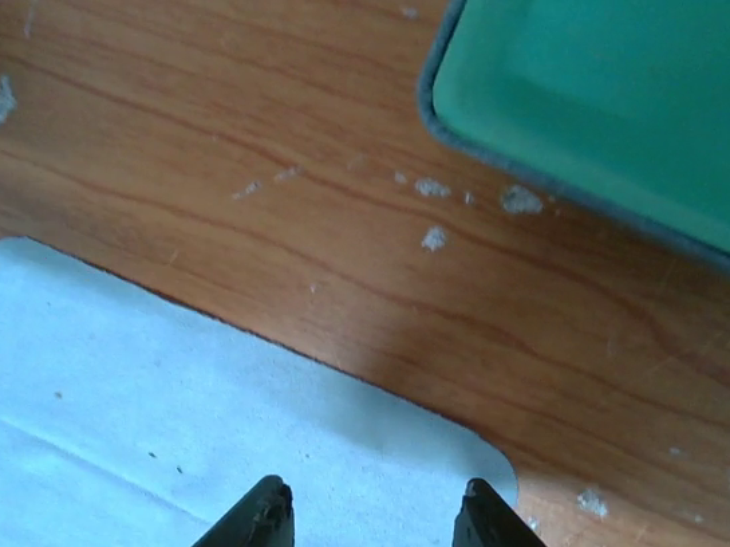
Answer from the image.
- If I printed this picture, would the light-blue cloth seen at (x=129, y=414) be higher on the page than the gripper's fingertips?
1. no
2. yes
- 2.
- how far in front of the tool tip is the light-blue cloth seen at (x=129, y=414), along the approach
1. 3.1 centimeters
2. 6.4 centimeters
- 1.
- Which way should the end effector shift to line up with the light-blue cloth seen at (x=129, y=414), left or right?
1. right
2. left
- 2.
